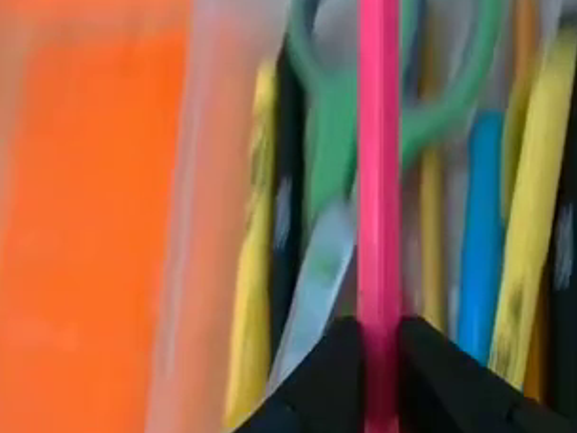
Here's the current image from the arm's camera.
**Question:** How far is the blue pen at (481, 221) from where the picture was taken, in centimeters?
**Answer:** Looks like 17.1 centimeters.

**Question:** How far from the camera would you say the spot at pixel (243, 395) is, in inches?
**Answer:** The depth is 8.0 inches.

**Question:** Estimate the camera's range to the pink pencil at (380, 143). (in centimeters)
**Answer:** The camera is 10.3 centimeters from the pink pencil at (380, 143).

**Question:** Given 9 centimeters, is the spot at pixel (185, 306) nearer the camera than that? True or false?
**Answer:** False

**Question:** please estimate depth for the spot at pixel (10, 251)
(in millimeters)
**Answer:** About 289 millimeters from the camera.

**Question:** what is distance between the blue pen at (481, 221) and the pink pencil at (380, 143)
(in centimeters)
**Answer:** roughly 8.0 centimeters

